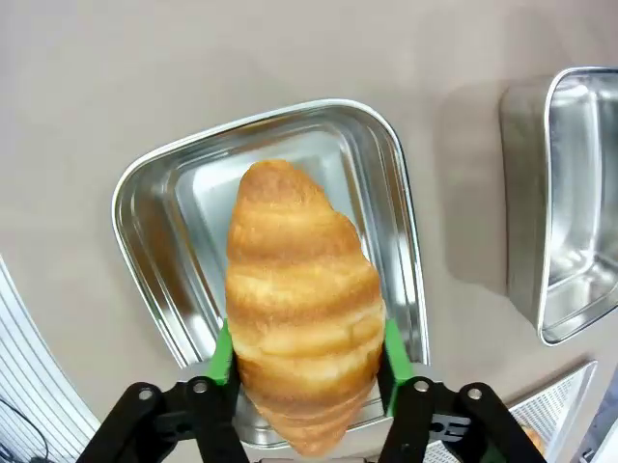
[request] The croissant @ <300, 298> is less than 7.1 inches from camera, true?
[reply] yes
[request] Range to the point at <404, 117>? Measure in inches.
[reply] 7.4 inches
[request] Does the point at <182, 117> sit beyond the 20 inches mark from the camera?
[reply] no
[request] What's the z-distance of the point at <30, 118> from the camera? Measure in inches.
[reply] 6.3 inches
